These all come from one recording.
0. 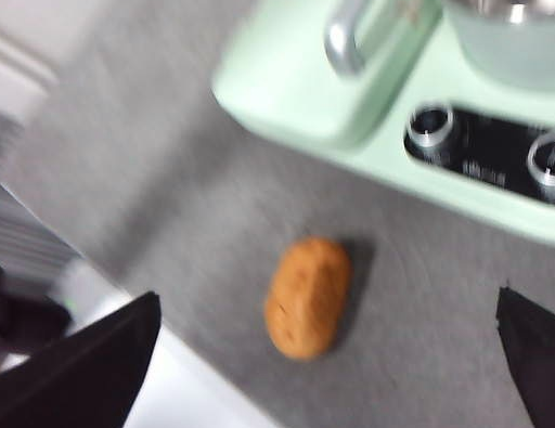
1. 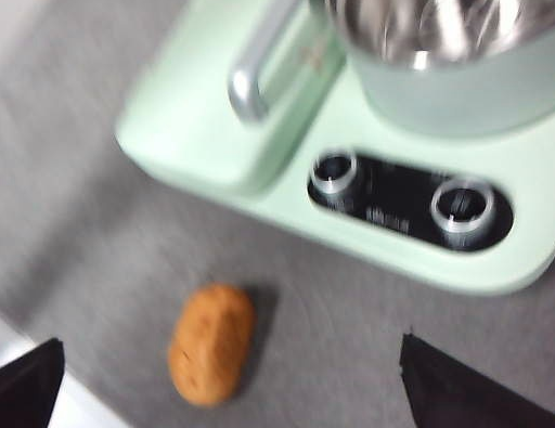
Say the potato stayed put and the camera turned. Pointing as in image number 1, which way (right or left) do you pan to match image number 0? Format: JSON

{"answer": "left"}

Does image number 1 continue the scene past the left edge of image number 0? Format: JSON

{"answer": "no"}

